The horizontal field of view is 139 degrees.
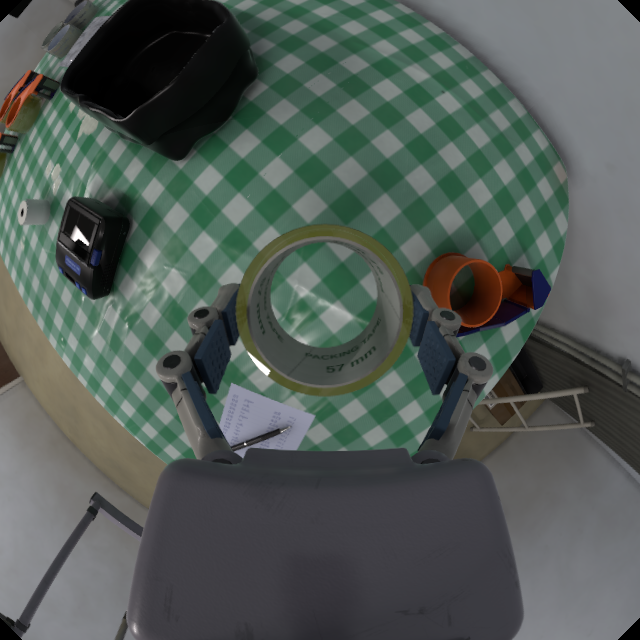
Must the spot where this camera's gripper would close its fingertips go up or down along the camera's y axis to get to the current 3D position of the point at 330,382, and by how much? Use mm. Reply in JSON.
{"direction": "down", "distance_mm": 41}

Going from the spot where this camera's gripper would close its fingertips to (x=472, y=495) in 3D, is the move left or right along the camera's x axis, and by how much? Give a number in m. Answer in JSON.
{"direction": "right", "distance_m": 0.028}

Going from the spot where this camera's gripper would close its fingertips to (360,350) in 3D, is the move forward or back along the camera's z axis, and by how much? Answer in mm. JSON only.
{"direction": "forward", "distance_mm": 27}

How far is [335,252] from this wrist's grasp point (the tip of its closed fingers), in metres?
0.17

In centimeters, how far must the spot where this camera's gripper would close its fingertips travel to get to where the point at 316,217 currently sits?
17.9

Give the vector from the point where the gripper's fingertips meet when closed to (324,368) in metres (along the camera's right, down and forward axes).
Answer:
(0.000, 0.036, 0.020)

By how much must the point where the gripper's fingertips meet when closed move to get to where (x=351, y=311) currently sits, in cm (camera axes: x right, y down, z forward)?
(3.5, -0.3, 17.1)

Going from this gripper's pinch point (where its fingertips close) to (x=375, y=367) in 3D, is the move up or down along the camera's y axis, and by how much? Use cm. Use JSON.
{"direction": "down", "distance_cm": 3.2}

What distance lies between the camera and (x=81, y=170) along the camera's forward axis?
25.2cm

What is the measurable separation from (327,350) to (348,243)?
0.09m

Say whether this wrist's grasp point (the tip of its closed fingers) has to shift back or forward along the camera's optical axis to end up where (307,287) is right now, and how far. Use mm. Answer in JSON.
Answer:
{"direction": "forward", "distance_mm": 164}

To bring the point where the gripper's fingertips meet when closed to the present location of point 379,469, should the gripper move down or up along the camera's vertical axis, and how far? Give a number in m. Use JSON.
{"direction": "down", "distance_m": 0.038}

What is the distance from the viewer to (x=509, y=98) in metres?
0.22

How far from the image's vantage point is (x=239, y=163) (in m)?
0.26

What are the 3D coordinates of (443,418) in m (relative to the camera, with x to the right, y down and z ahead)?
(0.038, 0.030, 0.070)

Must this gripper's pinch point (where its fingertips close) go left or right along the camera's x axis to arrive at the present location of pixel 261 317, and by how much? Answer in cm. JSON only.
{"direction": "left", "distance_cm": 3.7}

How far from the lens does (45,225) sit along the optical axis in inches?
10.75

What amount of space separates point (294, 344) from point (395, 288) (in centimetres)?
8.6

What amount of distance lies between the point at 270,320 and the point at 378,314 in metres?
0.07

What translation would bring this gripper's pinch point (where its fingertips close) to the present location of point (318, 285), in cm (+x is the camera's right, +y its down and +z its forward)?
(-0.4, -3.3, 16.3)
